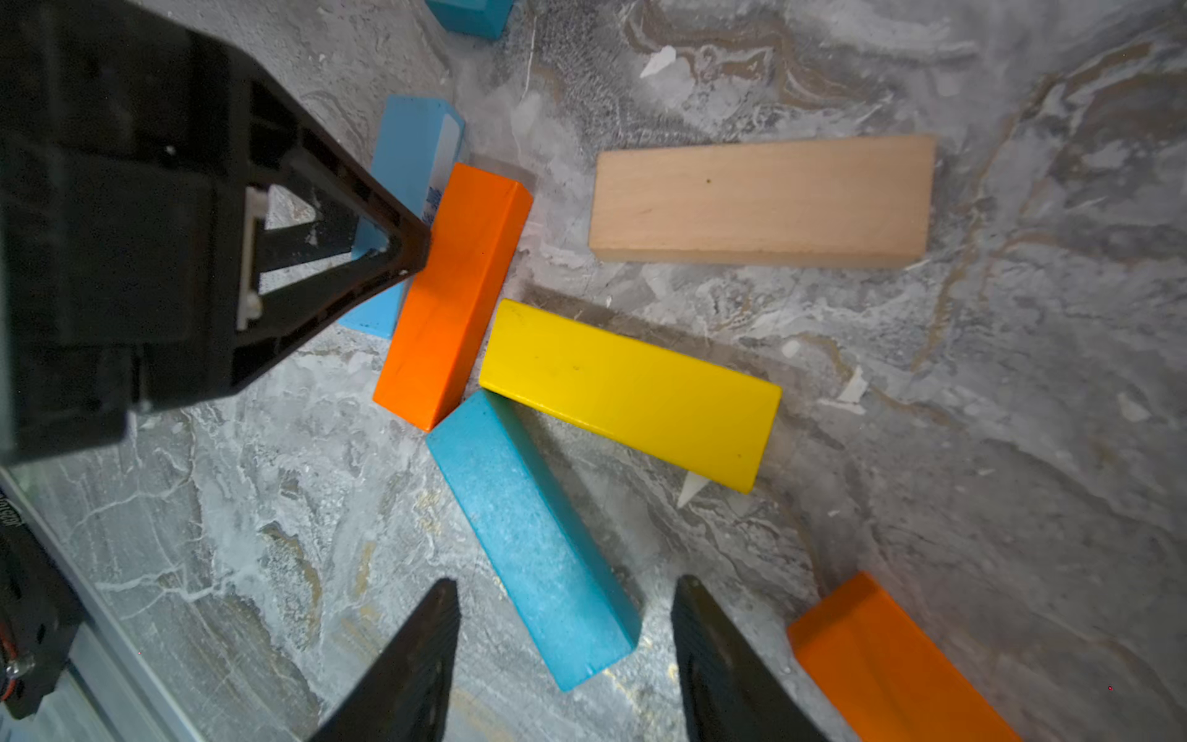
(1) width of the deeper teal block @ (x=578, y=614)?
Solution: A gripper closing on the deeper teal block @ (x=578, y=614) needs an opening of about 3.2 cm.
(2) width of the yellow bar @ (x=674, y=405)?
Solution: A gripper closing on the yellow bar @ (x=674, y=405) needs an opening of about 2.9 cm.
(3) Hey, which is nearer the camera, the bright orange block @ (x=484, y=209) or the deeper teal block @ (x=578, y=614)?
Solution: Comparing the bright orange block @ (x=484, y=209) with the deeper teal block @ (x=578, y=614), the nearer to the camera is the deeper teal block.
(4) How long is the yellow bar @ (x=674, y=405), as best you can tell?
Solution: Measured along its longest side, the yellow bar @ (x=674, y=405) is about 9.0 cm.
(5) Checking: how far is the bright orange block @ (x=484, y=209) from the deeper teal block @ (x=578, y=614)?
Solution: The vector from the bright orange block @ (x=484, y=209) to the deeper teal block @ (x=578, y=614) has a length of 13.0 cm.
